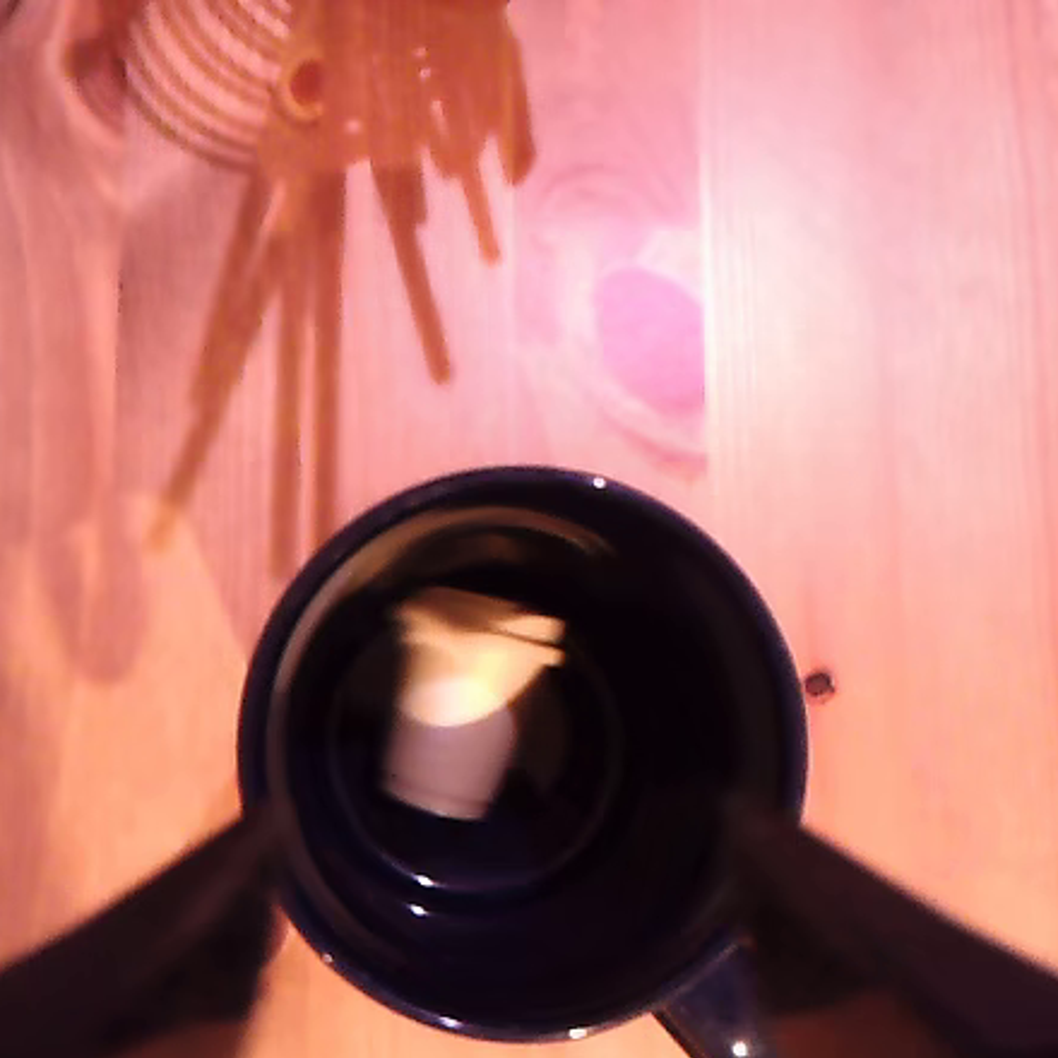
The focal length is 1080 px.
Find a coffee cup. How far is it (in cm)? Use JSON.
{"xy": [522, 749], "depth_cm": 22.0}
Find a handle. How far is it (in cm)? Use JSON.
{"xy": [739, 1049], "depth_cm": 16.7}
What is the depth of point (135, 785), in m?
0.245
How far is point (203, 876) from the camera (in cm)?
10.5
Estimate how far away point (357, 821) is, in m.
0.219
